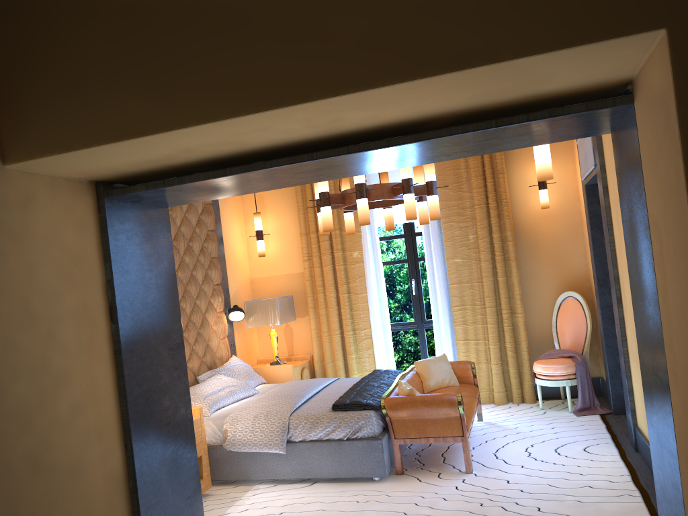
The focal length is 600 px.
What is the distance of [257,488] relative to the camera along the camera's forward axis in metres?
4.66

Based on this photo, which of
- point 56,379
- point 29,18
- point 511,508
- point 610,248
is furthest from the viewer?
point 610,248

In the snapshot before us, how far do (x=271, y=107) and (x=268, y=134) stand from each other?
34 centimetres

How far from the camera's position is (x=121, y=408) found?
298cm

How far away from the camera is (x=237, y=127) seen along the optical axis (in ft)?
7.55

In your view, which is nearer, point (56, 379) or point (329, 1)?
point (329, 1)

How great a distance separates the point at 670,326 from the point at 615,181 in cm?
229

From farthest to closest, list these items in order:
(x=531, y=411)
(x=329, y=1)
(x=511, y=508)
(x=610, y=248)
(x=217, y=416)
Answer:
(x=531, y=411) → (x=217, y=416) → (x=610, y=248) → (x=511, y=508) → (x=329, y=1)

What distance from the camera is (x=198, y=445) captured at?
4.56 m

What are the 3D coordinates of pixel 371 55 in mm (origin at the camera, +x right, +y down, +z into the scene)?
(95, -732, 2026)

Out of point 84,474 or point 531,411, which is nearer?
point 84,474

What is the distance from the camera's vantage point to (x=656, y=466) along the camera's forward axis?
8.98 ft

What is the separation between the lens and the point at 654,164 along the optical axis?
211cm

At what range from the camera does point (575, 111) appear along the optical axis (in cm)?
236

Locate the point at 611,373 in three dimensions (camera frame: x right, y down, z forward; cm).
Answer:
(248, 95, 554)

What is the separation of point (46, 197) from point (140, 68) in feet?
2.66

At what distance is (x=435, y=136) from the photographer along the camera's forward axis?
2517 millimetres

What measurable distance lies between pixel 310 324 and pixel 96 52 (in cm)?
493

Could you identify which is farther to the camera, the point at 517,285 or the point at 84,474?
the point at 517,285

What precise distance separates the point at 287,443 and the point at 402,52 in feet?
11.3

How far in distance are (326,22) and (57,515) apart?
2264 millimetres

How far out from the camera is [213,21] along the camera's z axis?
2.19 m

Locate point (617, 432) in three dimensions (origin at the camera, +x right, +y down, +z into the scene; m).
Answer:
(2.31, 1.37, 5.03)
